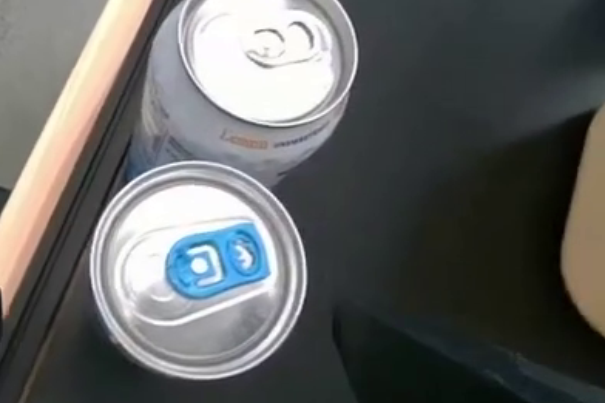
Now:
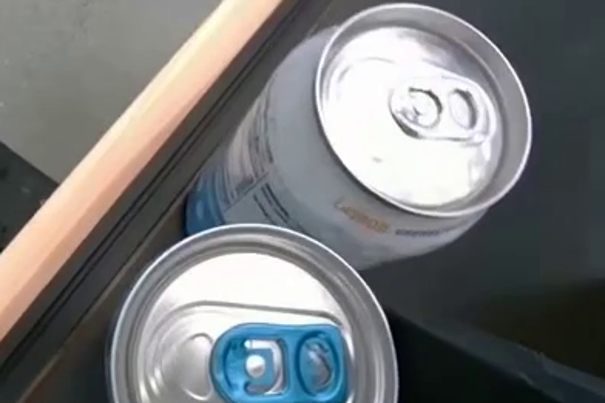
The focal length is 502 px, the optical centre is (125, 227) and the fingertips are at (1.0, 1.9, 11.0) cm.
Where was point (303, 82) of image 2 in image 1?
[172, 48]
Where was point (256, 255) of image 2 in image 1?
[178, 187]
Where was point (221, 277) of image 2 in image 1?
[157, 210]
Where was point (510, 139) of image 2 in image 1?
[344, 48]
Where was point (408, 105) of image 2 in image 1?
[256, 45]
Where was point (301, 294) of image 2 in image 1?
[218, 206]
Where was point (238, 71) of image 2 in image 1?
[140, 50]
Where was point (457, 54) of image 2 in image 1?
out of view
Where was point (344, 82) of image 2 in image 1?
[203, 39]
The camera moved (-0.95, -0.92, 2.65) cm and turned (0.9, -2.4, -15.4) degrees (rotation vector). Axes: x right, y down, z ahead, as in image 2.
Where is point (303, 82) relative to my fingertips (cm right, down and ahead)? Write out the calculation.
Match in image 1: (172, 48)
Lens distortion: small
Without the rotation = (172, 48) rotated by (-0.9, 2.4, 15.4) degrees = (238, 77)
Disparity in x = 238 - 303 = -65 px
Pixels from centre = 238 - 125 = 113 px
Depth = (focal length * move right - pixels from centre * move ahead) / disparity = (502 * (-0.95) - 113 * 2.65) / (-65) = (-476.9 - 299.45) / (-65) = -776.35 / (-65) = 11.9 cm
Right of the camera = (x - centre x) * depth / focal length = (303 - 125) * 11.9 / 502 = 4.2 cm
Down from the camera = (y - centre y) * depth / focal length = (82 - 227) * 11.9 / 502 = -3.4 cm
Offset = (right, down, depth) - fingertips = (4.2, -3.4, 11.9) - (1.0, 1.9, 11.0) = (3.2, -5.3, 0.9) cm
Between the fingers? no
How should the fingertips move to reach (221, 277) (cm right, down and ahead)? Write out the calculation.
Match in image 1: (157, 210)
Lens distortion: small
Without the rotation = (157, 210) rotated by (-0.9, 2.4, 15.4) degrees = (180, 230)
Disparity in y = 230 - 277 = -47 px
Pixels from centre = 230 - 227 = 3 px
Depth = (focal length * move down - pixels from centre * move ahead) / disparity = (502 * (-0.92) - 3 * 2.65) / (-47) = (-461.84 - 7.95) / (-47) = -469.79 / (-47) = 10.0 cm
Right of the camera = (x - centre x) * depth / focal length = (221 - 125) * 10.0 / 502 = 1.9 cm
Down from the camera = (y - centre y) * depth / focal length = (277 - 227) * 10.0 / 502 = 1.0 cm
Offset = (right, down, depth) - fingertips = (1.9, 1.0, 10.0) - (1.0, 1.9, 11.0) = (0.9, -0.9, -1.0) cm
Between the fingers? maybe
